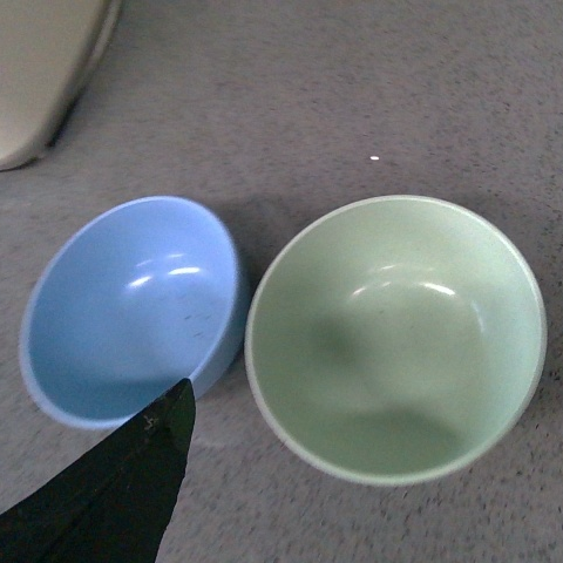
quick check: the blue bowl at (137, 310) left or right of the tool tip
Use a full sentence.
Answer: Horizontally, the blue bowl at (137, 310) is offset from the gripper to the left.
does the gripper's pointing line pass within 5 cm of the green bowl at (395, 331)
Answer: No
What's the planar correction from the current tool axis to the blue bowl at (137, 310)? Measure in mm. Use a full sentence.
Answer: The alignment correction needed for the blue bowl at (137, 310) in the gripper frame is 138 mm to the left and 95 mm down.
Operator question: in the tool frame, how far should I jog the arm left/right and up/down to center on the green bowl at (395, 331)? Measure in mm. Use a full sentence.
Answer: To line the gripper up with the green bowl at (395, 331) in its own frame, it should move 24 mm to the right and 82 mm down.
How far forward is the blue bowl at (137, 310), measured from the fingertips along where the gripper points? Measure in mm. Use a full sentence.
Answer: Depth-wise, along the approach, the blue bowl at (137, 310) lies in front of the fingers by 179 mm.
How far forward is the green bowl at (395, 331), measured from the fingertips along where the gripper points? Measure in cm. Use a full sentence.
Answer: The gripper's remaining advance to be level with the green bowl at (395, 331) is 13.7 cm.
